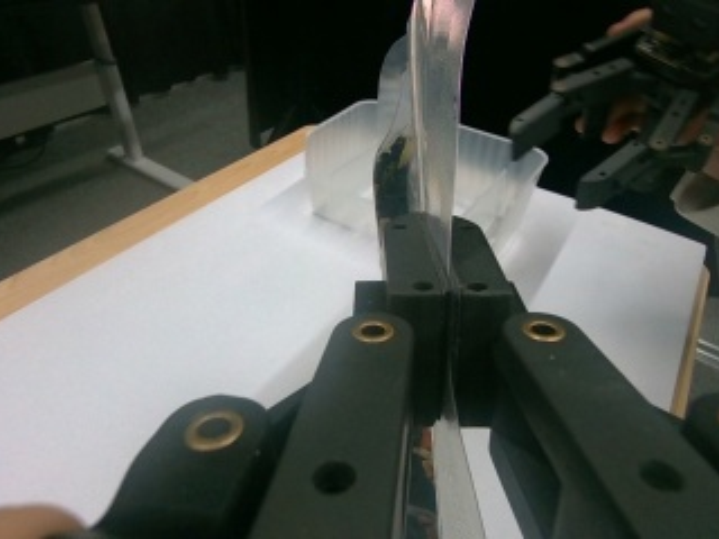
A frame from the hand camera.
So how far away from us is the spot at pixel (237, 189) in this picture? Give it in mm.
602 mm.
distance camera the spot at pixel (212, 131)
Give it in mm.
2197 mm.
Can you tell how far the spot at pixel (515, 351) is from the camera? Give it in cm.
7.0 cm.
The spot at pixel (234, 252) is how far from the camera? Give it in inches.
20.0 in.
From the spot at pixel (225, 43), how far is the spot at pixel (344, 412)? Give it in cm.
292.4 cm.
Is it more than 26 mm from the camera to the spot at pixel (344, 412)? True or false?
True.
